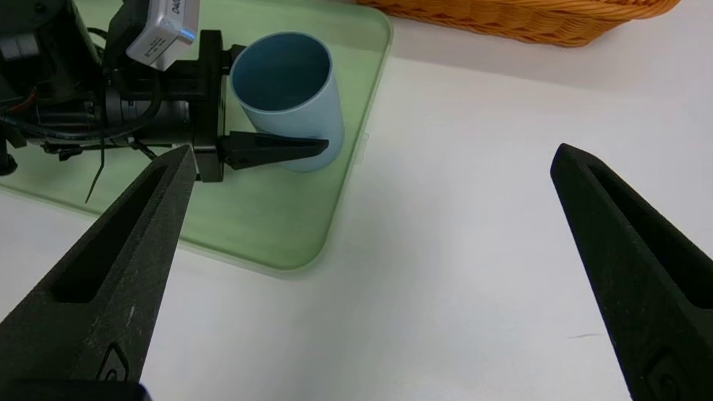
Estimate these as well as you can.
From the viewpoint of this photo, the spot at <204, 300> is 38 cm away.
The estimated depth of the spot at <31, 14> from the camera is 24 cm.
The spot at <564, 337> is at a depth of 35 cm.
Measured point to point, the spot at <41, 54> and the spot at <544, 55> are 39 cm apart.
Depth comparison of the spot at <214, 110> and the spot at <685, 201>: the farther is the spot at <685, 201>.
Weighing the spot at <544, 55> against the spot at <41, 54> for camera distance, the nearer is the spot at <41, 54>.
